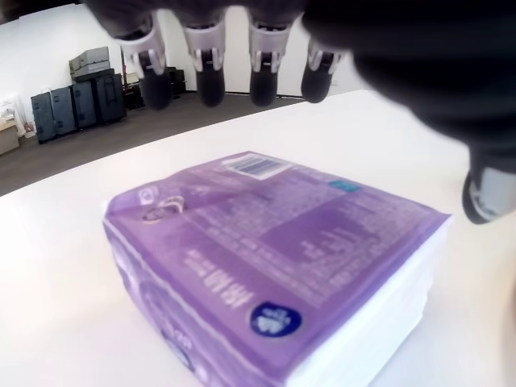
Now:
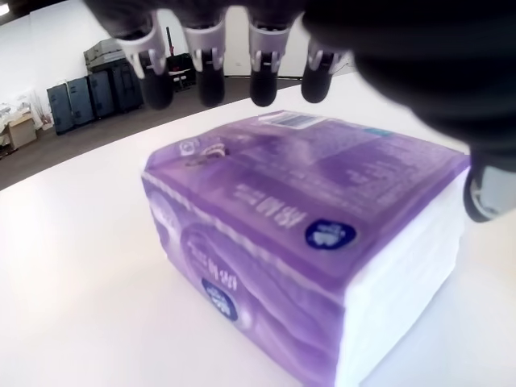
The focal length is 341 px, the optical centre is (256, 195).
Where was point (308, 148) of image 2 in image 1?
[264, 211]
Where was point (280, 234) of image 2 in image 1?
[225, 313]
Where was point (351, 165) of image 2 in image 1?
[307, 234]
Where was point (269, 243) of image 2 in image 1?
[215, 322]
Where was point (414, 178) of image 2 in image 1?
[375, 251]
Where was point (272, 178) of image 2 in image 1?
[225, 246]
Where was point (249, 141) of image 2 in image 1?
[208, 194]
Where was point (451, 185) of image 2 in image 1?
[416, 254]
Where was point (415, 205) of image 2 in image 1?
[371, 285]
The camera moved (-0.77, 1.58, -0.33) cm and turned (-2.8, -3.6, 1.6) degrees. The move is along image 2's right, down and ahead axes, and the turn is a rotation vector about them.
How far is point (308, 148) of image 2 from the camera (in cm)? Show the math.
In image 1: (264, 211)
Lens distortion: small
With the camera's turn undone = (264, 211) rotated by (2.8, 3.6, -1.6) degrees = (286, 194)
Disparity in y = 194 - 148 = 46 px
Pixels from centre = 194 - 195 = -1 px
Depth = (focal length · move down - pixels from centre · move ahead) / disparity = (341 · 1.58 - (-1) · (-0.33)) / 46 = (538.78 - 0.33) / 46 = 538.45 / 46 = 11.7 cm
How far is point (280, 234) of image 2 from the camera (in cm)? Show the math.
In image 1: (225, 313)
Lens distortion: too large to triangulate
Depth by eye ≈ 8.4 cm
